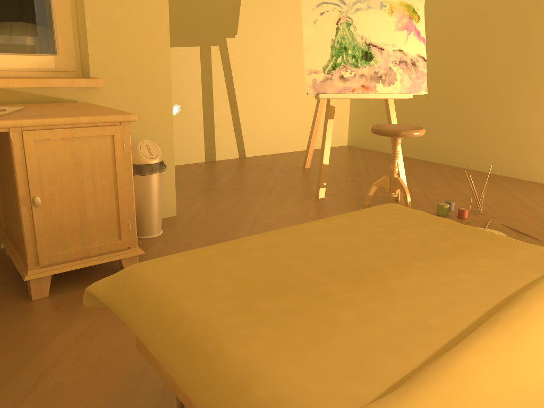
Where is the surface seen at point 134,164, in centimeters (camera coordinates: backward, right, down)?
(-245, -72, -21)

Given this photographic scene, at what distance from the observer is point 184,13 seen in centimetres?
414

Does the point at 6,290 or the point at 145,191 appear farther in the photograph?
the point at 145,191

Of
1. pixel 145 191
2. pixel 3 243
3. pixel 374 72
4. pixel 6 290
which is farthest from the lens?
pixel 374 72

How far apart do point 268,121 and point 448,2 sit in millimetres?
2064

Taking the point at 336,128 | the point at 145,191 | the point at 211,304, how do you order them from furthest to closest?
the point at 336,128 > the point at 145,191 > the point at 211,304

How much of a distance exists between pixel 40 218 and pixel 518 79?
12.9ft

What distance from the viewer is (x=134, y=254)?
6.86 ft

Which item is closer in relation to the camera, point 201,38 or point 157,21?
point 157,21

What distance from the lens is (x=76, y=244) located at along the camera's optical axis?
194 cm

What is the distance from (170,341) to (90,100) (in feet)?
6.26

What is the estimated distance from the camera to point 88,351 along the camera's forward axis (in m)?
1.56

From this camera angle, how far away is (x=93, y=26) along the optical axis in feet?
7.94

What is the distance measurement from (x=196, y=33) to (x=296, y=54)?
120 centimetres

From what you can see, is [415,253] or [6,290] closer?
[415,253]

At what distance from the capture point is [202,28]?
168 inches

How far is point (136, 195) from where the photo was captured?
2.50m

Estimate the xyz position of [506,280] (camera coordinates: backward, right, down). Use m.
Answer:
(-1.17, 0.58, 0.19)

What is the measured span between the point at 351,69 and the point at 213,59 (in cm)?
157

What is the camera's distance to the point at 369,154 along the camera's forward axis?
524 cm

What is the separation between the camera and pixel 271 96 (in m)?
4.93

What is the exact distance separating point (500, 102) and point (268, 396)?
4.22 m

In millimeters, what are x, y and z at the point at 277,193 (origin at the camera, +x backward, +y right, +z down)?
(-3560, 42, -82)
